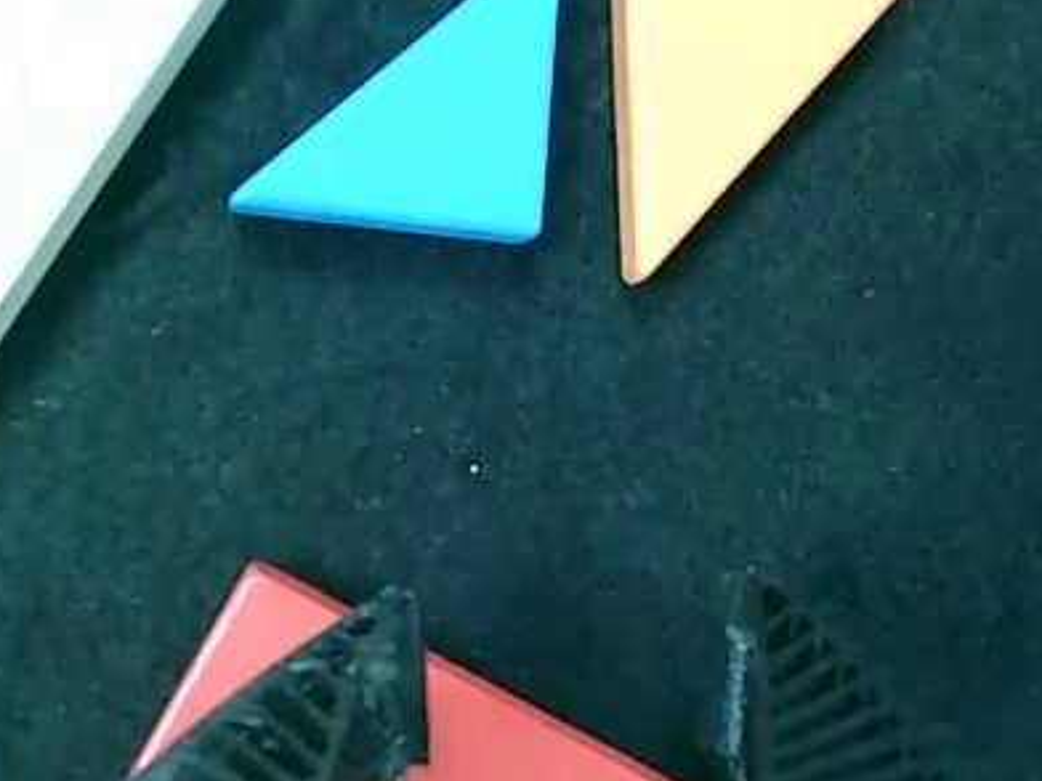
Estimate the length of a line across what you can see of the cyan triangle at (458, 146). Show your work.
Physical size ≈ 2.4 cm
Opposite edges: (388, 62), (532, 236)
Size in the image = √((532 - 388)² + (236 - 62)²) = 226 px
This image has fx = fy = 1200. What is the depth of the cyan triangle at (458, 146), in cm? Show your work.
Depth = focal length × physical size / size in the image = 1200 × 2.4 / 226 = 12.7 cm
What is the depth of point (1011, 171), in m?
0.153
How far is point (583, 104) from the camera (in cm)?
14.3
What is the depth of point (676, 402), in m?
0.148
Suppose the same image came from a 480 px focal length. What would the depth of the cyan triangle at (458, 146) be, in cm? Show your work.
Depth = focal length × physical size / size in the image = 480 × 2.4 / 226 = 5.1 cm
